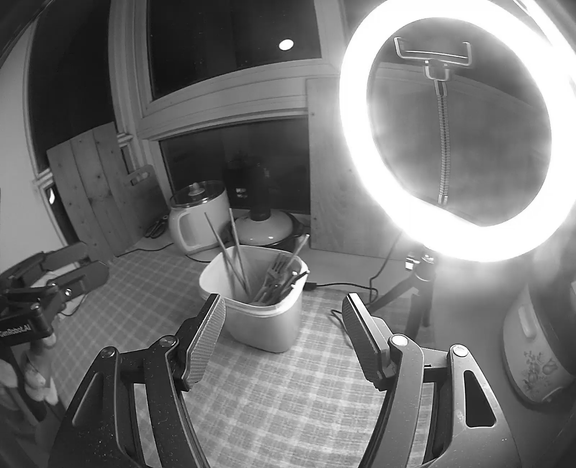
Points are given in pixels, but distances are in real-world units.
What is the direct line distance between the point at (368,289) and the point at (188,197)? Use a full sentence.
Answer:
The distance from the point at (368,289) to the point at (188,197) is 51.0 cm.
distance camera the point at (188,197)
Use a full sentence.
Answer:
Seen from the camera, the point at (188,197) lies at a depth of 56.2 cm.
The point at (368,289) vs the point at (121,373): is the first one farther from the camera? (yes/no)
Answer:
yes
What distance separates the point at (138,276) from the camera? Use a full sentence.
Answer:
The distance from the camera to the point at (138,276) is 52.9 cm.
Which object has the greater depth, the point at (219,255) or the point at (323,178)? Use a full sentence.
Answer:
Between the point at (219,255) and the point at (323,178), the one lying at greater depth is the point at (323,178).
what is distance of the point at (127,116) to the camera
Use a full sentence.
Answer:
The point at (127,116) sits 56.5 cm from the camera.
